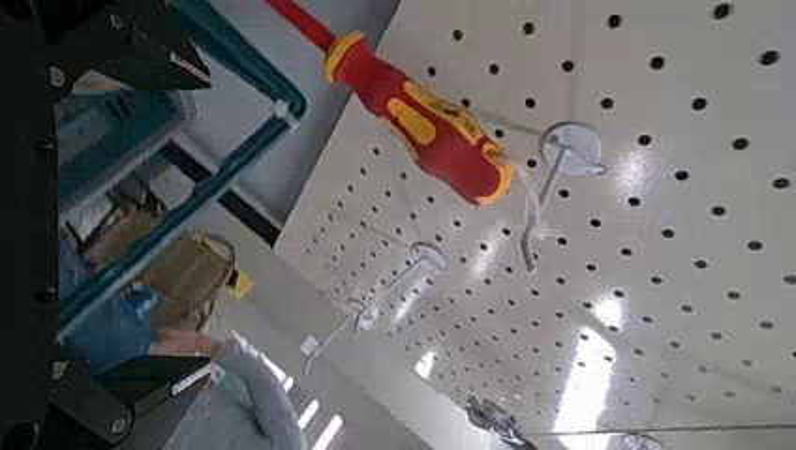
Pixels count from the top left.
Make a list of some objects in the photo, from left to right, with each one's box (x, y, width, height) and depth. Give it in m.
- white pegboard: [278, 0, 518, 431], 0.273 m
- metal pegboard hook: [355, 242, 92, 92], 0.374 m
- metal pegboard hook: [514, 124, 92, 150], 0.239 m

